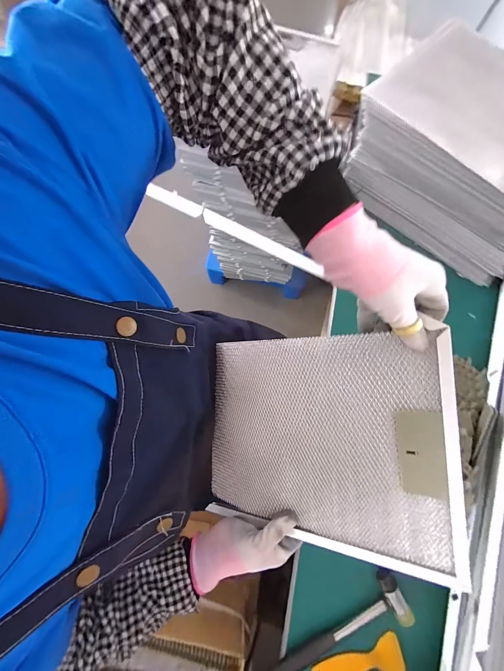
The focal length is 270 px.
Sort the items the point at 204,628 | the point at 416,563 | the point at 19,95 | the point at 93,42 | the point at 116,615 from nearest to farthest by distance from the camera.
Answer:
the point at 19,95 → the point at 93,42 → the point at 416,563 → the point at 116,615 → the point at 204,628

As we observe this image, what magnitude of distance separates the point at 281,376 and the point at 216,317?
0.967 ft

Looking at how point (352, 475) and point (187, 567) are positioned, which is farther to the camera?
point (187, 567)

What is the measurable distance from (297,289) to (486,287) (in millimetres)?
767

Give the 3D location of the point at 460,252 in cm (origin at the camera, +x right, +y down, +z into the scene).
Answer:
(38.9, -15.5, 49.7)

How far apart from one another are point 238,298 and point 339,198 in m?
1.136

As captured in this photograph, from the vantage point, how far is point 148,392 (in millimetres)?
230

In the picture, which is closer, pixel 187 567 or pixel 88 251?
pixel 88 251

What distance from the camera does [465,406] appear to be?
16.78 inches

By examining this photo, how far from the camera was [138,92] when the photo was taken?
172mm

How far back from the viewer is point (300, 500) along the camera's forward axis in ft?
1.157

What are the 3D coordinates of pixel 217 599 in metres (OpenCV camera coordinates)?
(-0.067, 0.514, 0.519)

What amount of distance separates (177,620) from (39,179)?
0.688 m

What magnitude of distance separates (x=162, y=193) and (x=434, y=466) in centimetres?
51.1

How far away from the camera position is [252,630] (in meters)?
0.514

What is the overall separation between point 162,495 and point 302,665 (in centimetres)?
34.0

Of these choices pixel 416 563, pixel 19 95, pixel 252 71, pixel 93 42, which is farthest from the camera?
pixel 416 563

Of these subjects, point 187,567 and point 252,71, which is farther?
point 187,567

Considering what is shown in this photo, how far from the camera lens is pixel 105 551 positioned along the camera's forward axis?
21.6 centimetres

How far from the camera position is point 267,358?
1.210ft

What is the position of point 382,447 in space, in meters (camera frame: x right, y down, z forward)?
(0.143, 0.123, 0.292)

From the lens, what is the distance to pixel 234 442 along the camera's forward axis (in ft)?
1.381

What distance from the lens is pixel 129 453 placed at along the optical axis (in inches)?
8.73
